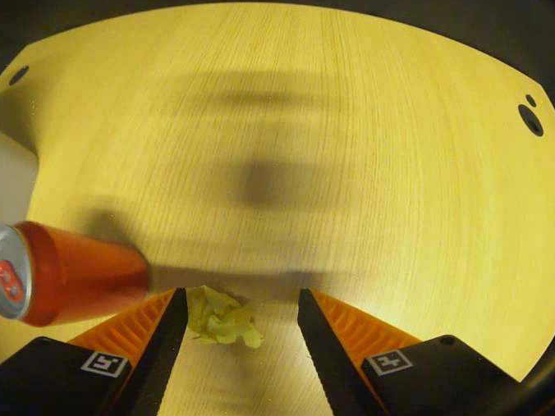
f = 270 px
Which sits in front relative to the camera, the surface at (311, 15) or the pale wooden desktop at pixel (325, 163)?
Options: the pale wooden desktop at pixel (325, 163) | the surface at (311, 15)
the pale wooden desktop at pixel (325, 163)
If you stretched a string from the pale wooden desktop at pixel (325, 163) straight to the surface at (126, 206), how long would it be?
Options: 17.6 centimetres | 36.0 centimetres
17.6 centimetres
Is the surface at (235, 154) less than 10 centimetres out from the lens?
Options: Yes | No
No
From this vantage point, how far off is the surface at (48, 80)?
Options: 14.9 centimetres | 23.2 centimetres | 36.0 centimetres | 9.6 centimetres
23.2 centimetres
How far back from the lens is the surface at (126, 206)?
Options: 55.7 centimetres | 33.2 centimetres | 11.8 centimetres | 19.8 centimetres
19.8 centimetres
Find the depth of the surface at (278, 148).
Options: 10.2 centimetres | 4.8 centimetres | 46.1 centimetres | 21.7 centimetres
21.7 centimetres
